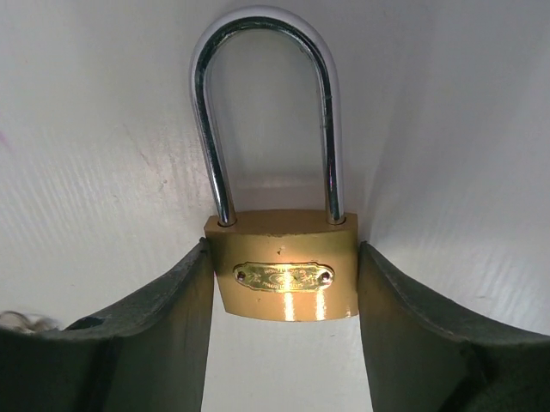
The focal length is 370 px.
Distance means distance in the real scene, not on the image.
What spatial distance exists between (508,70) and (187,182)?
113 millimetres

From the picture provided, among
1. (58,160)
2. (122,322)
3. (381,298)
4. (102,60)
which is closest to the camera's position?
(122,322)

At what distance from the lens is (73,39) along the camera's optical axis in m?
0.119

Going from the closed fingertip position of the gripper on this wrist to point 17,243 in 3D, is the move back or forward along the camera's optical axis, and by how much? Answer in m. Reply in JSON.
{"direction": "forward", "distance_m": 0.025}

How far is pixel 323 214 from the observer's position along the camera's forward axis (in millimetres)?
138

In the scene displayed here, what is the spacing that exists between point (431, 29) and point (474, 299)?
11.4 cm

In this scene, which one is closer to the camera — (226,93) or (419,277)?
(226,93)

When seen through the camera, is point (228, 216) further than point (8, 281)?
No

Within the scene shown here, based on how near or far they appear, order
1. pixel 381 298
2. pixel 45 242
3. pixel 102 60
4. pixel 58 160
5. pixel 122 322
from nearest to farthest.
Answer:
1. pixel 122 322
2. pixel 381 298
3. pixel 102 60
4. pixel 58 160
5. pixel 45 242

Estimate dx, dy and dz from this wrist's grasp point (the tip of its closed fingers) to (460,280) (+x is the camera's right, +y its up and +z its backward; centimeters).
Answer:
(7.2, -1.4, -0.2)

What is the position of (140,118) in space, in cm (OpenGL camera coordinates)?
(-4.7, 3.0, -13.1)

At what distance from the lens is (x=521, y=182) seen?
12.4 cm

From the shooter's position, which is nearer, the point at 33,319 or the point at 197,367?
the point at 197,367

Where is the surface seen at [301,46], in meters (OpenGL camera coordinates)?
(0.008, 0.047, -0.109)

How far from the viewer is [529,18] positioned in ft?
0.320

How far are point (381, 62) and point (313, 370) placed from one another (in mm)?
160

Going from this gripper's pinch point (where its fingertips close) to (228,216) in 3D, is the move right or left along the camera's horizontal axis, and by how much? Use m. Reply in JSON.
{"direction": "left", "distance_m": 0.023}

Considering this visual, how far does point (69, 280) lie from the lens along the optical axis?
7.25 inches

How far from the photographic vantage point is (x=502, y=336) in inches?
2.31

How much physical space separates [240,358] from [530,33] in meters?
0.190

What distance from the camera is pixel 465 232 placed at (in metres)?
0.138

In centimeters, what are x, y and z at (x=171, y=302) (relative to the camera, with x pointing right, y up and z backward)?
(-2.4, -2.3, -8.7)

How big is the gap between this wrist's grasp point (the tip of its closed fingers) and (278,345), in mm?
69

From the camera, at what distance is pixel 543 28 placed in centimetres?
9.8

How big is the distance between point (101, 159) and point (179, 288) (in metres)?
0.073

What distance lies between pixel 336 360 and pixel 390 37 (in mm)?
156

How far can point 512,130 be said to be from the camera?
11.5 cm
